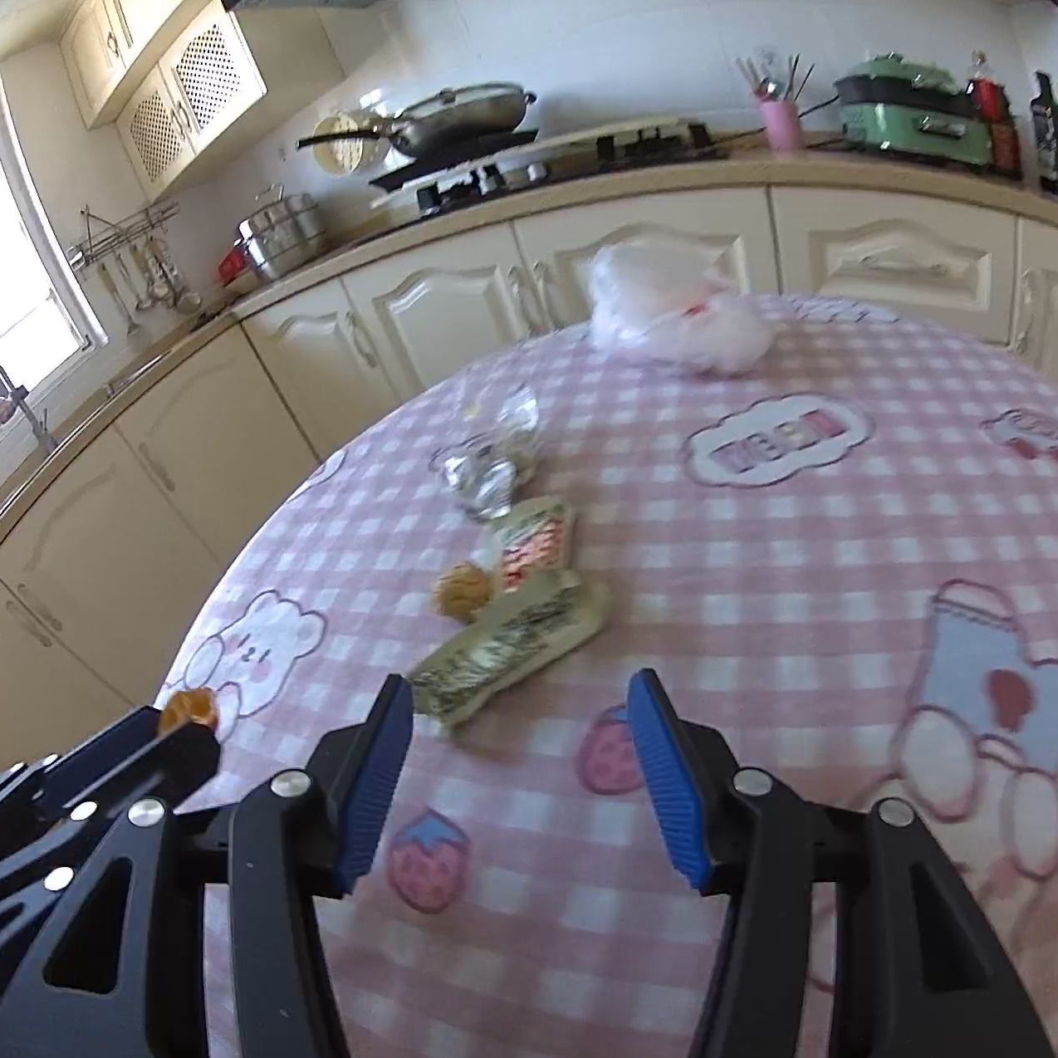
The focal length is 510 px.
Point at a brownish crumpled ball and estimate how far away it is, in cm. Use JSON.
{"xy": [462, 590], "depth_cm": 18.1}
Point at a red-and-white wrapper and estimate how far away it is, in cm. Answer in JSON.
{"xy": [538, 539], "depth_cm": 19.2}
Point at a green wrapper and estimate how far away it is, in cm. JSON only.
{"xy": [512, 647], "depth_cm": 16.4}
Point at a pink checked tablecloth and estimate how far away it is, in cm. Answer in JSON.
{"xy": [804, 582], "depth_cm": 15.3}
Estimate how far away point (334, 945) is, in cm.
11.1
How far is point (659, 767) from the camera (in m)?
0.09
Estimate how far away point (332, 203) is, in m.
1.29
